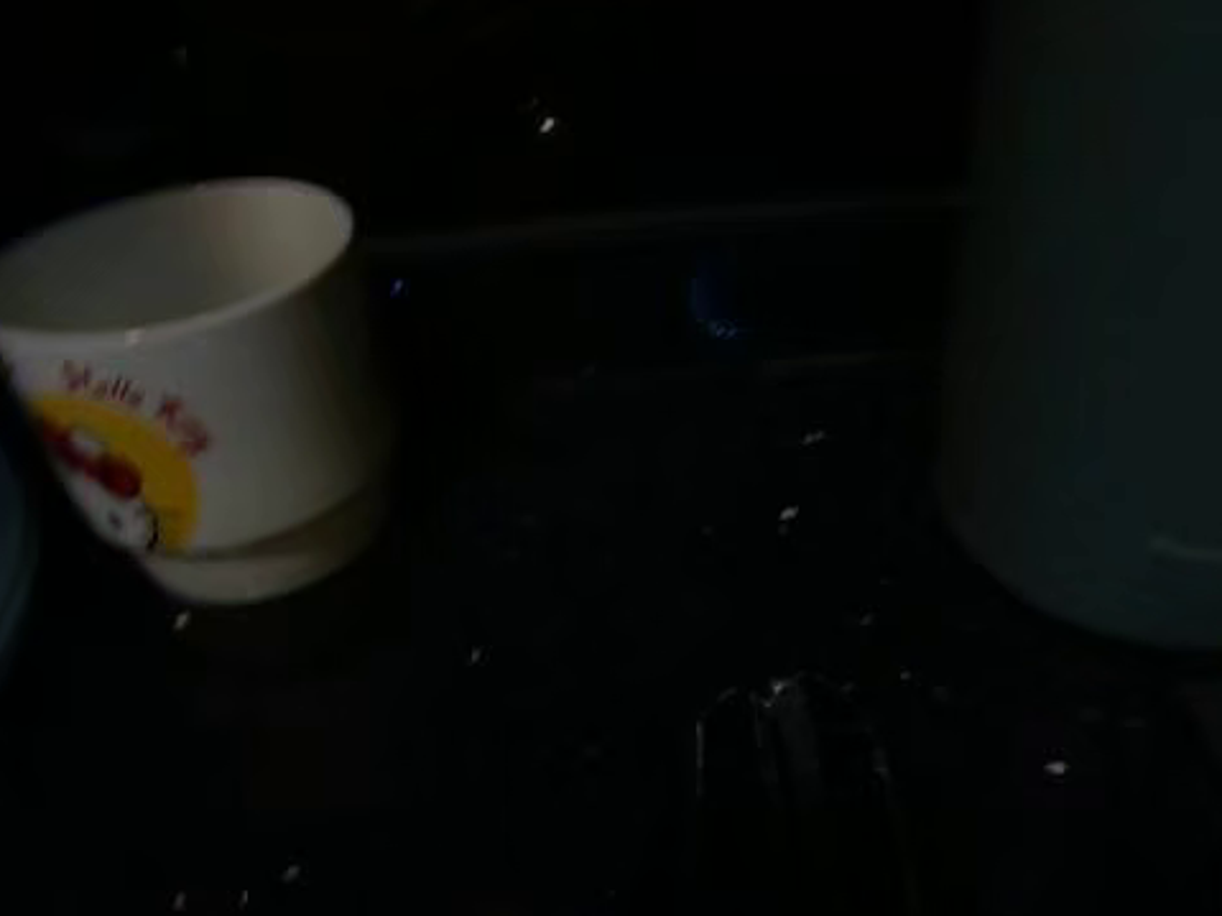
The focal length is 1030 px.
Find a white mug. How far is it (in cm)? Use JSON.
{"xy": [184, 381], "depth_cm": 20.9}
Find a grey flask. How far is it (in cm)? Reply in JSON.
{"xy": [1207, 294], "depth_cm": 18.3}
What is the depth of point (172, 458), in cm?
22.2
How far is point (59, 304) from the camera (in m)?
0.233
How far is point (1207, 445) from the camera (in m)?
0.205
